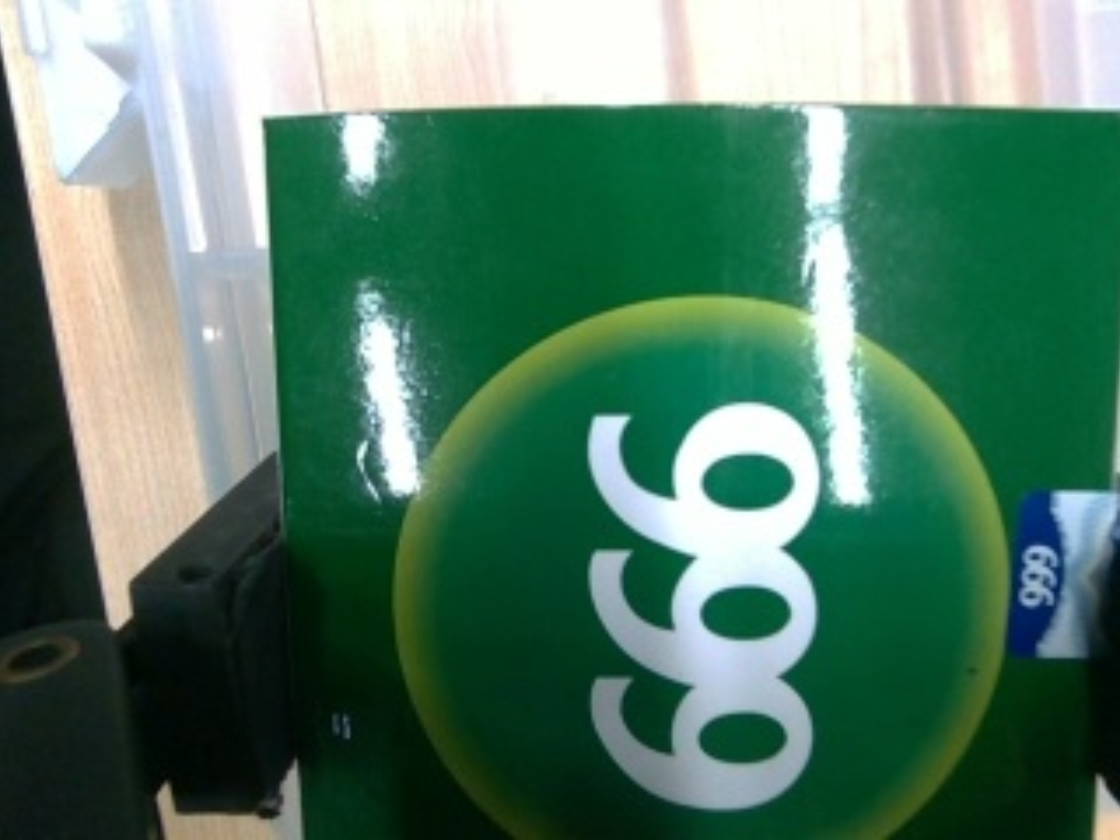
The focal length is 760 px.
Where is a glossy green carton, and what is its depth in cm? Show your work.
Location: (701, 341)
Endpoints: (285, 470), (1111, 470)
Span in the image = 1111 - 285 = 826 px
Real span ≈ 7.7 cm
Distance = focal length * real span / span in the image = 760 * 7.7 / 826 = 7.1 cm
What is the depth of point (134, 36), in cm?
11.9
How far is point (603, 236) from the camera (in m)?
0.066
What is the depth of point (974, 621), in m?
0.072
